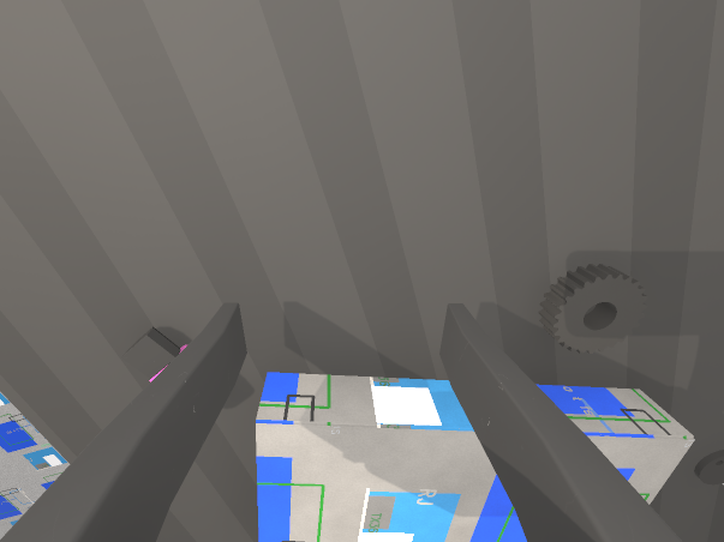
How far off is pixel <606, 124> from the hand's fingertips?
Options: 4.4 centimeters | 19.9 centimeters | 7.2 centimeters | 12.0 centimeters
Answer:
12.0 centimeters
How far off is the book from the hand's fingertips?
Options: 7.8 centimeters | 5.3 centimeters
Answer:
7.8 centimeters
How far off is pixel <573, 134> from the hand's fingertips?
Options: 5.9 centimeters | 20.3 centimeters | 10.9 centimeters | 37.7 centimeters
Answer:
10.9 centimeters
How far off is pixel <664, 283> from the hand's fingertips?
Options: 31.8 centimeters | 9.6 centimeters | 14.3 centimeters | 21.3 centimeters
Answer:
14.3 centimeters
